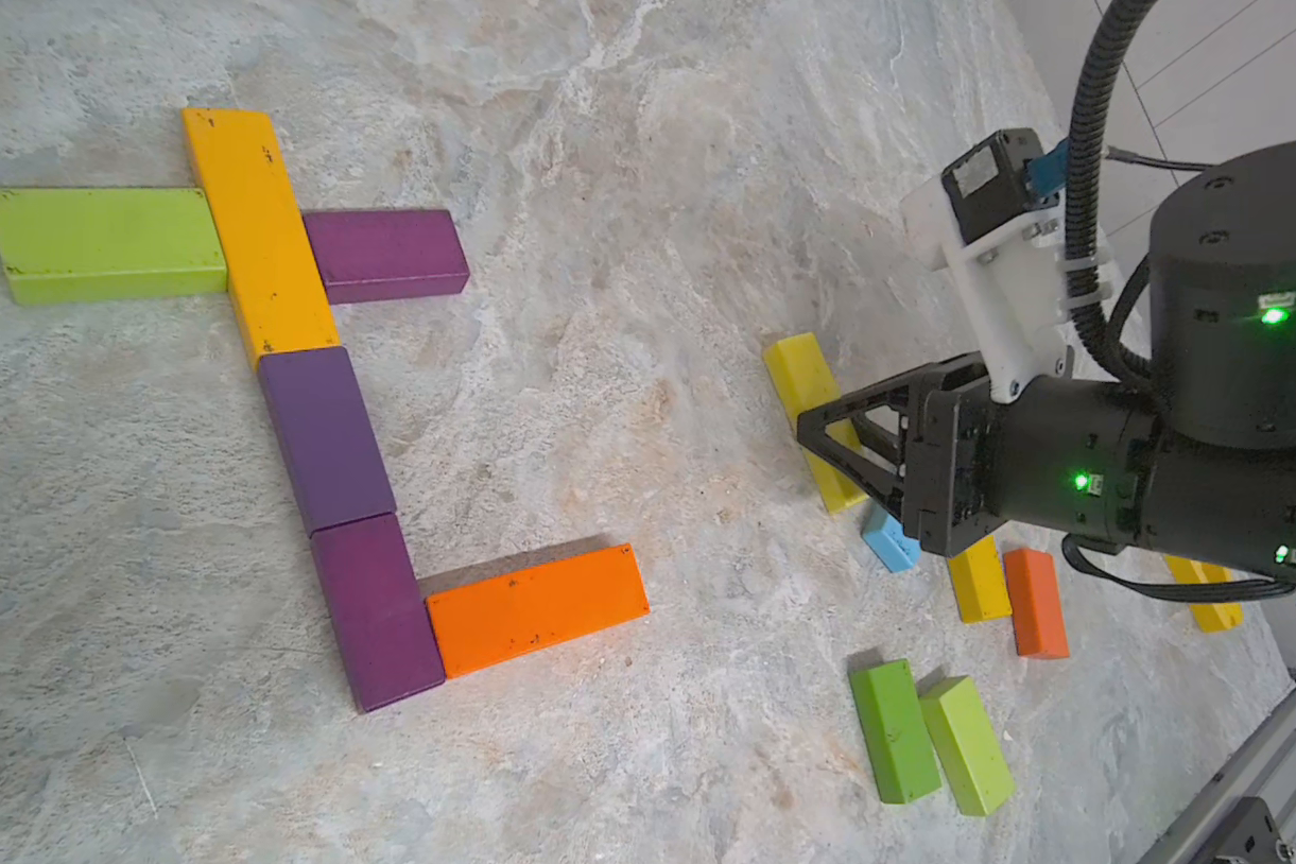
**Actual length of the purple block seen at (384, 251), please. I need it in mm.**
55 millimetres

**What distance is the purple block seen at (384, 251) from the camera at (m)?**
0.272 metres

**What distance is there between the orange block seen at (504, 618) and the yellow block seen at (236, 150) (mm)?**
183 millimetres

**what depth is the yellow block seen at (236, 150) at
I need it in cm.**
25.3 centimetres

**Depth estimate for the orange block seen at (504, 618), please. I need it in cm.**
25.7 centimetres

